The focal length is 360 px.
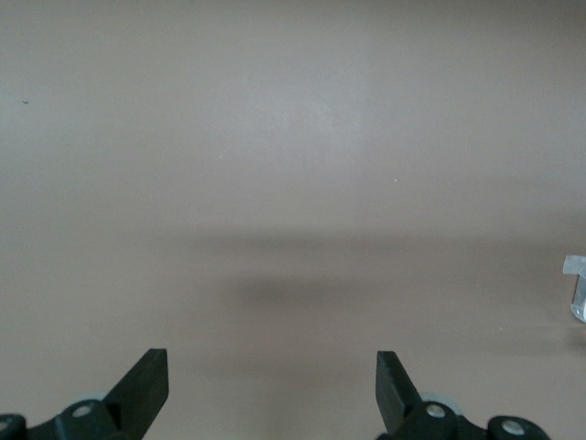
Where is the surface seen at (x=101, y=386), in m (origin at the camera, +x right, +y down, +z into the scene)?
(-0.343, 0.286, 0.620)

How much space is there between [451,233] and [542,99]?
240 millimetres

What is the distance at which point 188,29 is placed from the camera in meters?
0.526

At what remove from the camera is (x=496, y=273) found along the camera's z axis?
573 millimetres

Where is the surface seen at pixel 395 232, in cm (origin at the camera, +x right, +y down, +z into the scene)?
(15.8, 1.3, 56.7)

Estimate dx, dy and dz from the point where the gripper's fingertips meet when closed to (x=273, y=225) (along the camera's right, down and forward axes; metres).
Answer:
(-0.026, -0.061, 0.405)

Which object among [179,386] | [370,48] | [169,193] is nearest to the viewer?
[370,48]

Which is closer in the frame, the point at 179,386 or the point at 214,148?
the point at 214,148

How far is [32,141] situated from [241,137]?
1.093 ft

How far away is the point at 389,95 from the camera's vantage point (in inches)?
21.06

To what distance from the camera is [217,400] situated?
61.9 centimetres

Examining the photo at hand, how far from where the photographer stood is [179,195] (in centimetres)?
56.6

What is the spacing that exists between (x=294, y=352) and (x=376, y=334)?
0.467 feet

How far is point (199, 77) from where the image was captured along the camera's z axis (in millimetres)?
537

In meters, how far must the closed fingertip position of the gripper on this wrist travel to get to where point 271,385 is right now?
0.499

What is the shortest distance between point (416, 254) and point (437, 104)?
0.765 feet

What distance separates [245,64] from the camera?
1.746 ft

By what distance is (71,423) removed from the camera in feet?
0.323

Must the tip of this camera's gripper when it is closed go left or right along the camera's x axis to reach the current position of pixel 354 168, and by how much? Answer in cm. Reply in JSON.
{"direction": "right", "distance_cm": 10.2}

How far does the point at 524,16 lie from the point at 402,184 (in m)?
0.296

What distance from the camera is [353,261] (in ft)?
1.888

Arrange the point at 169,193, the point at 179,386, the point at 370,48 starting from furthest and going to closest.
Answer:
the point at 179,386 > the point at 169,193 > the point at 370,48

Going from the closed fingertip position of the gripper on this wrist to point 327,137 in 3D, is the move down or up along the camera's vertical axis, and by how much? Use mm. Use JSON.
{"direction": "up", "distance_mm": 195}

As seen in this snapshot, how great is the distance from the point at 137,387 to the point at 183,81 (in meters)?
0.512

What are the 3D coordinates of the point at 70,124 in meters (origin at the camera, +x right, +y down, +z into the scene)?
(-0.354, -0.156, 0.552)

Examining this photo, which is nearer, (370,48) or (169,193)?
(370,48)

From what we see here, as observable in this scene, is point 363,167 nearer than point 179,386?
Yes
